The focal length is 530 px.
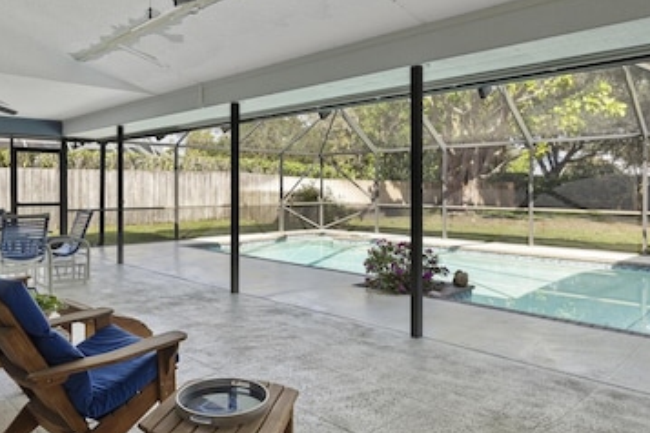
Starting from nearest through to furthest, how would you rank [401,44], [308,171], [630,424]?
[630,424]
[401,44]
[308,171]

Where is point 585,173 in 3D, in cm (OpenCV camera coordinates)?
(473, -81, 1004)

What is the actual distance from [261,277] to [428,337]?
10.3ft

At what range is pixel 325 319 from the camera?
16.2 ft

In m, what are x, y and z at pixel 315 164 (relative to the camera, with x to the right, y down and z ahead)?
(-0.26, -1.31, 13.10)

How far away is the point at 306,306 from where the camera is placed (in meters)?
5.41

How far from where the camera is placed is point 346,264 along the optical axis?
8613mm

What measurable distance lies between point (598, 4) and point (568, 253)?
6.98 metres

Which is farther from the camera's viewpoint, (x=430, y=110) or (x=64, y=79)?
(x=430, y=110)

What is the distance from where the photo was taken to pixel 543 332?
15.3 feet

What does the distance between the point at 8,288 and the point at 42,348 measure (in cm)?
26

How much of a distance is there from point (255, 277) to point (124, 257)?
3091 mm

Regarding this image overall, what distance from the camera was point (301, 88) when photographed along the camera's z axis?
5263mm

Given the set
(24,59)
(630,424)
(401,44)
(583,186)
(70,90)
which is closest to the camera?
(630,424)

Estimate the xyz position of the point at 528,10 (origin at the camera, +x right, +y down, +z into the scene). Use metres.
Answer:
(1.36, -1.40, 3.61)

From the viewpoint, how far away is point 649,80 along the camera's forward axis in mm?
8299

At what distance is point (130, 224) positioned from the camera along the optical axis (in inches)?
453

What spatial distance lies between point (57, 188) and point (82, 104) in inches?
133

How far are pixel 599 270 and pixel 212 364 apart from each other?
6.87 metres

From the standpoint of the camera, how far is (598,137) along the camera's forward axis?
31.6 feet

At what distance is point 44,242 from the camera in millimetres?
6284

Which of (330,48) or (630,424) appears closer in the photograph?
(630,424)

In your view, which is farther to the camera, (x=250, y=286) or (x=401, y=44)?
(x=250, y=286)
